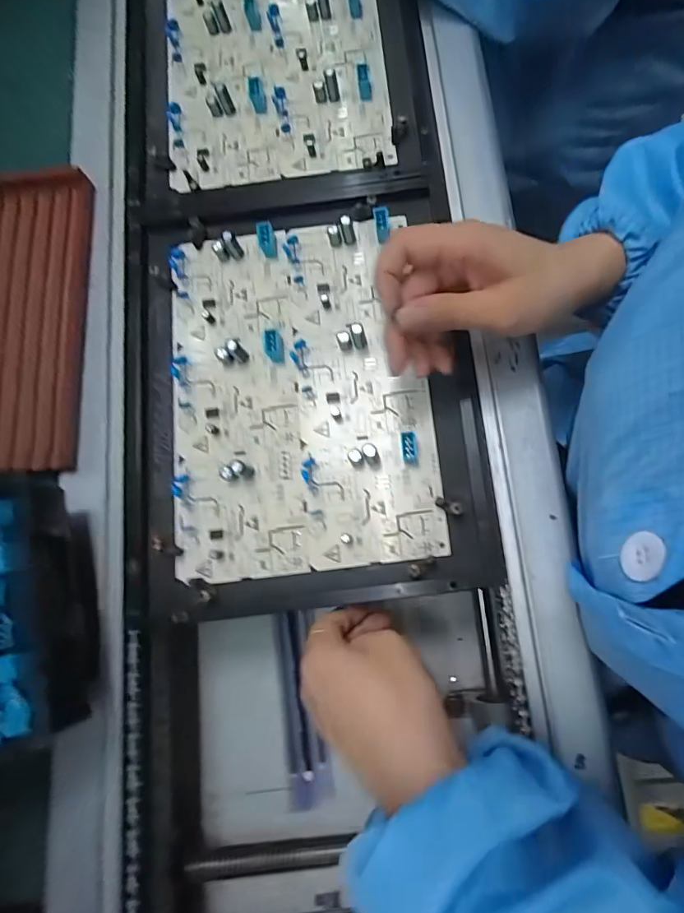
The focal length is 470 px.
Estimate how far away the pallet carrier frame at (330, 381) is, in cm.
34.2
